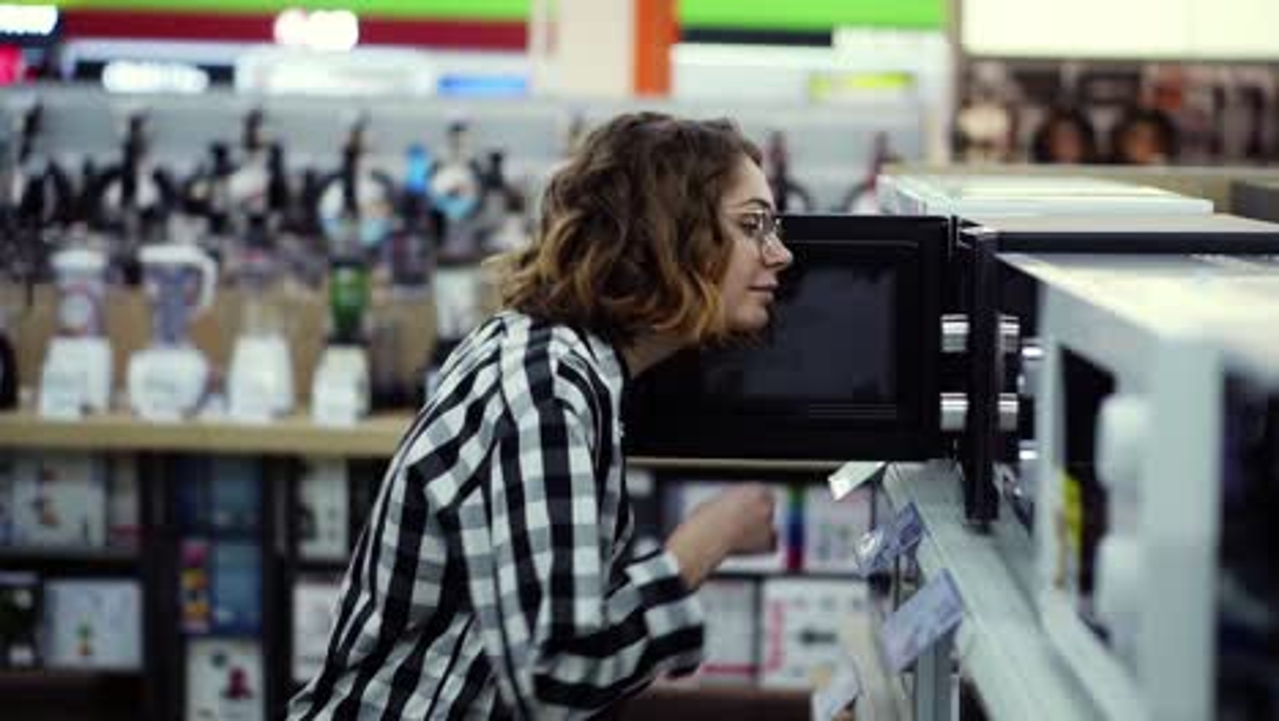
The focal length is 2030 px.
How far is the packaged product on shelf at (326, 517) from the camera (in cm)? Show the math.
Edge pixels: (323, 459), (323, 562)
Real span ≈ 23.3 cm
Apparent span = 562 - 459 = 103 px
Depth = focal length · real span / apparent span = 2030 · 23.3 / 103 = 459.2 cm
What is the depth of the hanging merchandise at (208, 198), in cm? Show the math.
Edge pixels: (211, 142), (202, 242)
Real span ≈ 23.6 cm
Apparent span = √((211 - 202)² + (242 - 142)²) = 100 px
Depth = focal length · real span / apparent span = 2030 · 23.6 / 100 = 479.1 cm
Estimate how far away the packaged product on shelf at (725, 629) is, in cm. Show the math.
Edge pixels: (729, 578), (729, 681)
Real span ≈ 23.7 cm
Apparent span = 681 - 578 = 103 px
Depth = focal length · real span / apparent span = 2030 · 23.7 / 103 = 467.1 cm
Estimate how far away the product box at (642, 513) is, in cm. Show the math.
Edge pixels: (634, 467), (644, 550)
Real span ≈ 19.2 cm
Apparent span = √((644 - 634)² + (550 - 467)²) = 84 px
Depth = focal length · real span / apparent span = 2030 · 19.2 / 84 = 464.0 cm
